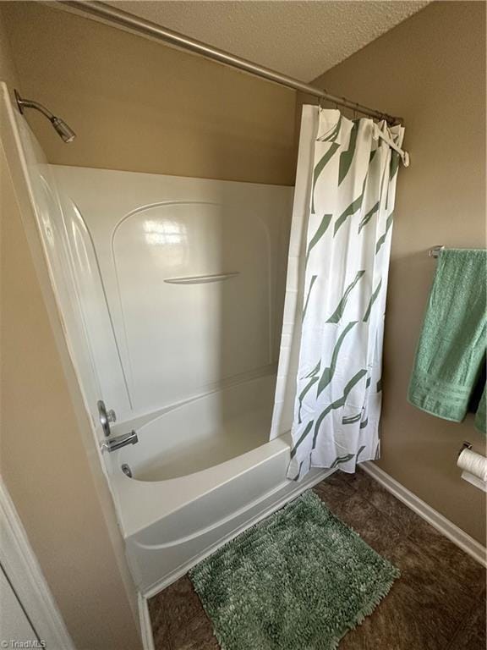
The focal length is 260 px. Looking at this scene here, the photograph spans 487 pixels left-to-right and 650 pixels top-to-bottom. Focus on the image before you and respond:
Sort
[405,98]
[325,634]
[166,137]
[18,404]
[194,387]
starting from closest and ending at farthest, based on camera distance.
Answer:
[18,404], [325,634], [405,98], [166,137], [194,387]

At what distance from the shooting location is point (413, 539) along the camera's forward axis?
1311 millimetres

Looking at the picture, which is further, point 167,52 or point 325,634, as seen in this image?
point 167,52

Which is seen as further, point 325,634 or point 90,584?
point 325,634

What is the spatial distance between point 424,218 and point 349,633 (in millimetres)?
1728

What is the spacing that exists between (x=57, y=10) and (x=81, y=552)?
1.99 meters

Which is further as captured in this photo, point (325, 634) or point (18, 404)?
point (325, 634)

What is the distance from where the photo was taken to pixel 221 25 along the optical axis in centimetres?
119

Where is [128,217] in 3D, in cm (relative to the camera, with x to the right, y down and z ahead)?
(-61, -58, 139)

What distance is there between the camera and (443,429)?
1.26 m

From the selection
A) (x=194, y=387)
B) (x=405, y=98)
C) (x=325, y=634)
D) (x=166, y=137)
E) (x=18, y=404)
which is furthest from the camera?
(x=194, y=387)

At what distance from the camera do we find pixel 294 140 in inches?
71.8

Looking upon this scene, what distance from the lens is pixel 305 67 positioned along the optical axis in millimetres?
1484

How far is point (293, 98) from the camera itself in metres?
1.75

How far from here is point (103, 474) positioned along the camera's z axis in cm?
83

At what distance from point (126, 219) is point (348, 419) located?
159 cm

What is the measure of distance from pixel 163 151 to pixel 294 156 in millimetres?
944

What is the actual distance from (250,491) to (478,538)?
1085 millimetres

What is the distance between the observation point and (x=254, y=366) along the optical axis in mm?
2080

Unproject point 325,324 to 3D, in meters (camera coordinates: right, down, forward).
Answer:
(0.39, 0.00, 1.23)

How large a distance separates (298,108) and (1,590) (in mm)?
2483

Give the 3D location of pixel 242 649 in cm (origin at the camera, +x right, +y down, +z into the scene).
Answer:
(0, 120, 96)

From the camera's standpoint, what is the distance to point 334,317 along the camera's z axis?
1240 millimetres
